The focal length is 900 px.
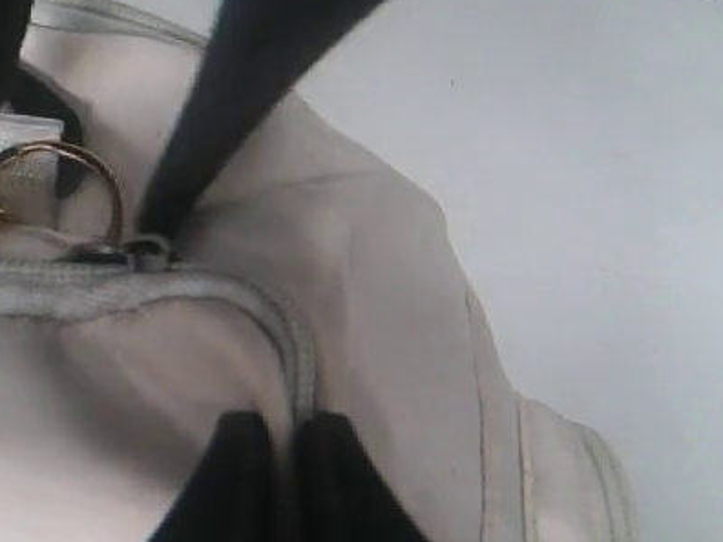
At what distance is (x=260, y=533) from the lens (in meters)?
0.090

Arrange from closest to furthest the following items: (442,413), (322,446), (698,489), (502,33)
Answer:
(322,446) → (442,413) → (698,489) → (502,33)

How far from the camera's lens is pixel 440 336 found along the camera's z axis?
0.173 meters

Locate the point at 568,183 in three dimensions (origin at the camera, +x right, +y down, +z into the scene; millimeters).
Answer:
(94, -40, 425)

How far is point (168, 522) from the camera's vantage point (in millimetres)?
87

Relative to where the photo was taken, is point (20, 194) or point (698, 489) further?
point (698, 489)

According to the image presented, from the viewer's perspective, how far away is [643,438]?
349 mm

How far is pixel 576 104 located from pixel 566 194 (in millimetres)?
60

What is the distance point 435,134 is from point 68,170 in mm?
276

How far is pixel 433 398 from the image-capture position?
0.165 m

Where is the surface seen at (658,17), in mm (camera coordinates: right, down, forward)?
(159, -138, 504)

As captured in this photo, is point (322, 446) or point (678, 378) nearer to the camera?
point (322, 446)

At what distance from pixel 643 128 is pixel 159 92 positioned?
0.320m

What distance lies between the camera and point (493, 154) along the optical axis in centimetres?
43.2

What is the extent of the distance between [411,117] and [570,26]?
0.115 metres

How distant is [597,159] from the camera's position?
436 millimetres

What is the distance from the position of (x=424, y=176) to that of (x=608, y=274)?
9.1 cm

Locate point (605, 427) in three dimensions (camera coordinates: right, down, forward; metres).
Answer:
(0.090, 0.058, 0.350)

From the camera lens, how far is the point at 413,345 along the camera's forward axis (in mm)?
170

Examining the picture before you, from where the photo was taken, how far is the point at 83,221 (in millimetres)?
185

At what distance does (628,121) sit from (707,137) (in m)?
0.037

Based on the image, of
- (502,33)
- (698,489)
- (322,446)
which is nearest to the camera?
(322,446)
